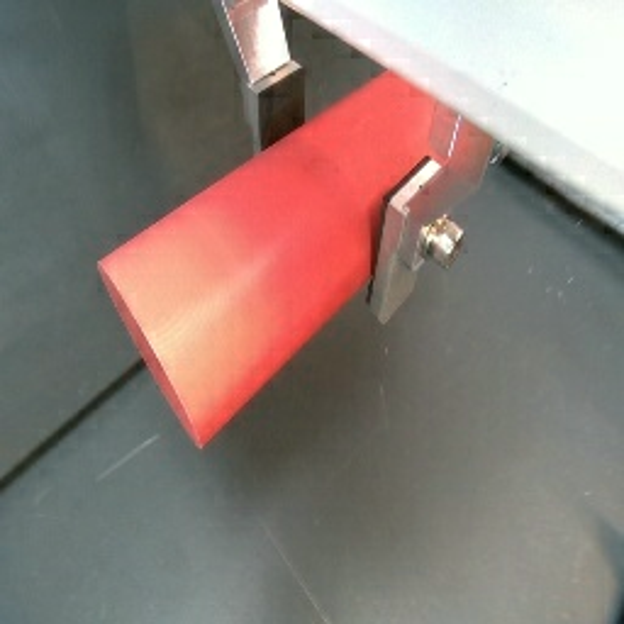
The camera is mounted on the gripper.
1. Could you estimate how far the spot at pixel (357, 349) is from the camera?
0.208 metres
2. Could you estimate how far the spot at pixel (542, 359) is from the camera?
0.209 metres
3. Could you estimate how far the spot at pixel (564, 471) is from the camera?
0.181 metres
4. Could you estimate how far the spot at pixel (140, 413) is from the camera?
0.188 metres
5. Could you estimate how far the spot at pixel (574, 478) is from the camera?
0.180 metres
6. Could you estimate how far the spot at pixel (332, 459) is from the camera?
0.181 metres
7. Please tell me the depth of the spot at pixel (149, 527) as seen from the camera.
0.165 metres
